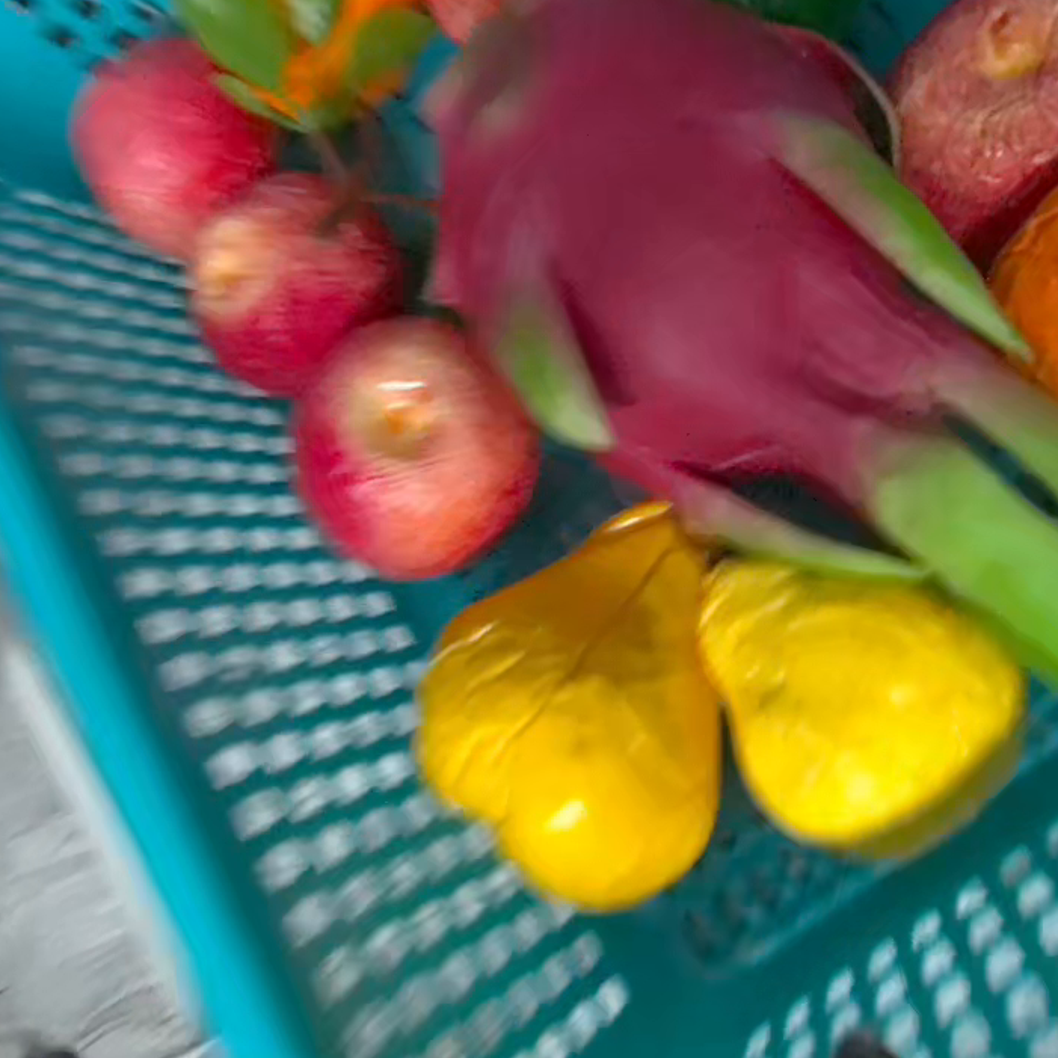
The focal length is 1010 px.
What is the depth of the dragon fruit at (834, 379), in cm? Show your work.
Physical size: about 6.6 cm
Endpoints: (668, 502), (977, 275)
Apparent size = sqrt((977 - 668)^2 + (502 - 275)^2) = 383 px
Depth = focal length * physical size / apparent size = 1010 * 6.6 / 383 = 17.4 cm
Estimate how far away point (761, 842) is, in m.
0.237
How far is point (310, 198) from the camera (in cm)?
26.2
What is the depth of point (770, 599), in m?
0.202
